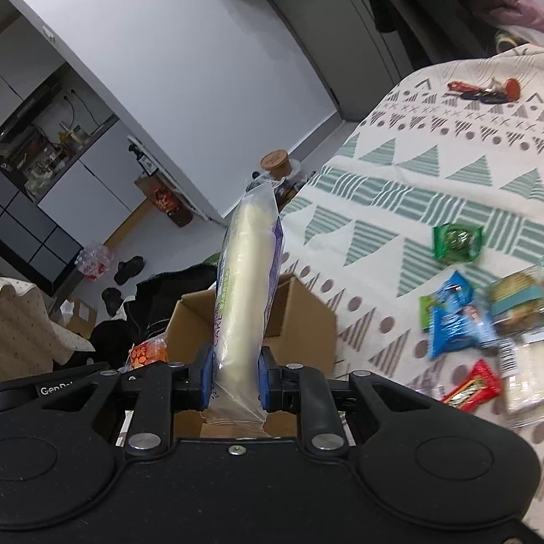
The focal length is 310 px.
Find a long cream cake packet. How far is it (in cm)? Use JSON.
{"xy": [247, 285], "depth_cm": 14.0}
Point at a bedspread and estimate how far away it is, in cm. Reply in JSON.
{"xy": [416, 201], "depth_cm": 34.4}
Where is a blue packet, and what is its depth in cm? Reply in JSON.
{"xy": [454, 318], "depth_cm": 21.5}
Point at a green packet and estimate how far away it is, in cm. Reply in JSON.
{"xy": [456, 243], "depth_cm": 25.4}
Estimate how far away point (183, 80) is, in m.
1.148
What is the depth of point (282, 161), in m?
1.324
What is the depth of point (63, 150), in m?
2.157
